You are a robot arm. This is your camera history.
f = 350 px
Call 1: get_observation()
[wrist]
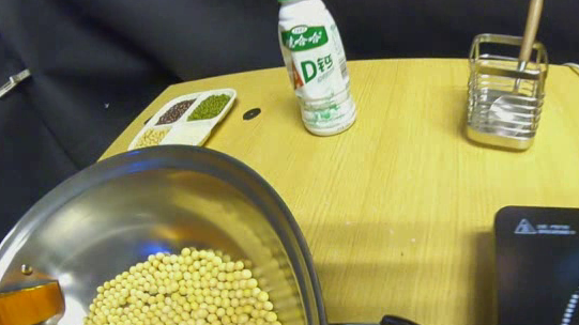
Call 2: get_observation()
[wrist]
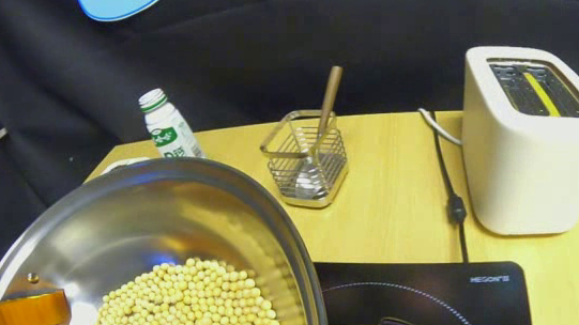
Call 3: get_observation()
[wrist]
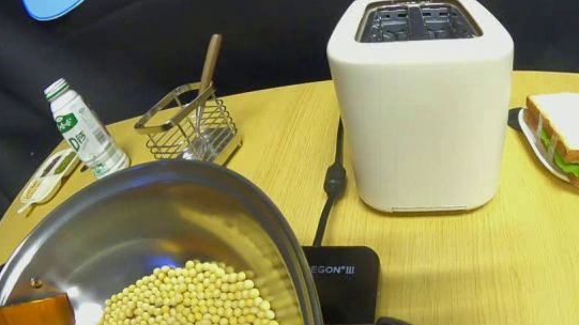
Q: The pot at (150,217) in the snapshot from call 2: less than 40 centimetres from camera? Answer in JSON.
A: {"answer": true}
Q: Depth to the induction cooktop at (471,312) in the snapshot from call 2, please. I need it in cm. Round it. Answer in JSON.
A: {"answer_cm": 22}
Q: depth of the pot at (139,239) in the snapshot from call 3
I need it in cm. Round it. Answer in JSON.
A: {"answer_cm": 25}
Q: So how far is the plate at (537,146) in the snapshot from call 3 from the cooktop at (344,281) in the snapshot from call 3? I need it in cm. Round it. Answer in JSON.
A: {"answer_cm": 24}
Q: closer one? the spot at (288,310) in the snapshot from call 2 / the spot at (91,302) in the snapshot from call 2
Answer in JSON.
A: {"answer": "spot at (288,310) in the snapshot from call 2"}
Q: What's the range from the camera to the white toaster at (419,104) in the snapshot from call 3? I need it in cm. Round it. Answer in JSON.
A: {"answer_cm": 20}
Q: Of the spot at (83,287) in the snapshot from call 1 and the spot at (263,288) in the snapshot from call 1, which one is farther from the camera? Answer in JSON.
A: {"answer": "spot at (83,287) in the snapshot from call 1"}
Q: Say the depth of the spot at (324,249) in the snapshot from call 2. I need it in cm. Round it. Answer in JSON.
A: {"answer_cm": 40}
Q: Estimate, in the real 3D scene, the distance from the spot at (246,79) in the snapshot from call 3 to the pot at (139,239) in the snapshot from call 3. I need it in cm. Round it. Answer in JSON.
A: {"answer_cm": 55}
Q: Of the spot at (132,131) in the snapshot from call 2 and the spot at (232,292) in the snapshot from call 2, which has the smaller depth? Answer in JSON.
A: {"answer": "spot at (232,292) in the snapshot from call 2"}
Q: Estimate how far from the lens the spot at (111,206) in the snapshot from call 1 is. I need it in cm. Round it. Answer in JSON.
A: {"answer_cm": 23}
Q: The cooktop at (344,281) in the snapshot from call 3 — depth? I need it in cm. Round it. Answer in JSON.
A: {"answer_cm": 20}
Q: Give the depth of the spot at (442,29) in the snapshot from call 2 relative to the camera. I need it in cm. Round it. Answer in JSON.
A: {"answer_cm": 59}
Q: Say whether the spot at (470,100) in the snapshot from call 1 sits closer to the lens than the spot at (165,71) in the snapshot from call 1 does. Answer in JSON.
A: {"answer": true}
